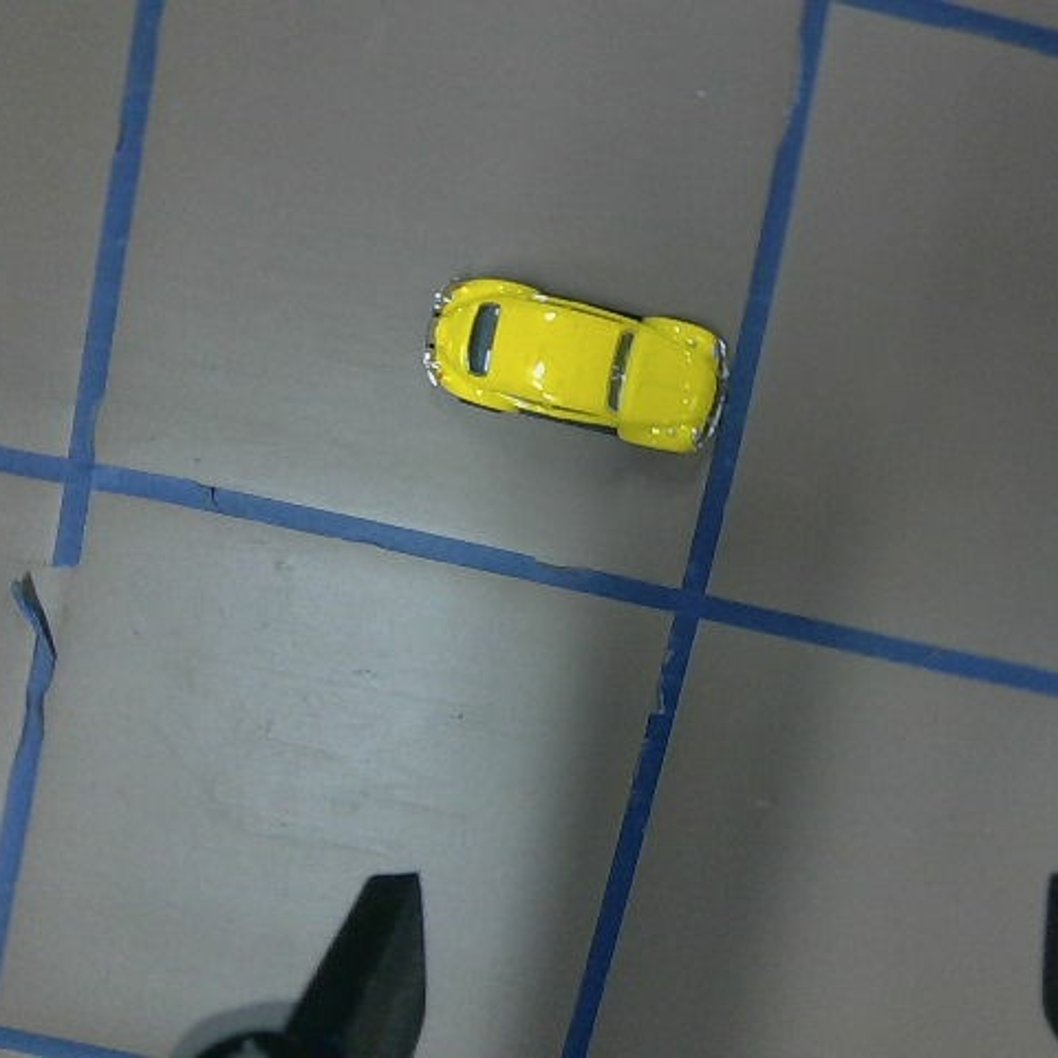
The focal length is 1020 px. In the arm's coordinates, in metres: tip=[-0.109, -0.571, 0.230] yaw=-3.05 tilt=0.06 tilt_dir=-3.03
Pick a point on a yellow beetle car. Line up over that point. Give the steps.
Yellow beetle car: pixel (512, 347)
Spot straight below the gripper: (643, 619)
Offset right in the image ≈ -0.046 m
Offset up in the image ≈ 0.102 m
Image right, in the arm's axes = (cos(yaw), sin(yaw)) = (cos(-3.05), sin(-3.05)) = (-0.996, -0.091)
Image up, in the arm's axes = (-sin(yaw), cos(yaw)) = (0.091, -0.996)
Move = offset right * image right + offset up * image up = -0.046 * (-0.996, -0.091) + 0.102 * (0.091, -0.996) = (0.055, -0.097) m
New position = tip + move = (-0.109, -0.571) + (0.055, -0.097) = (-0.054, -0.668) m
Length of the move = sqrt(0.055^2 + (-0.097)^2) = 0.112 m
Lined up before moving (within 0.02 m)? 0.112 >= 0.02, so no
